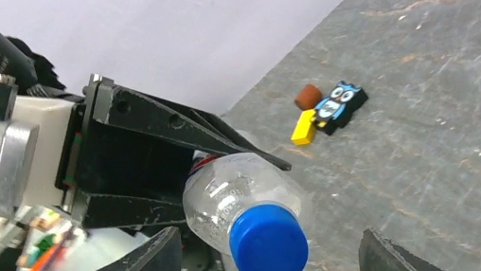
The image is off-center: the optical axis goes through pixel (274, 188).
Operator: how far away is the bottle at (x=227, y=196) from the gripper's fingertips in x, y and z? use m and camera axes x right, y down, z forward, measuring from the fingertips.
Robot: (-0.021, -0.013, 0.048)
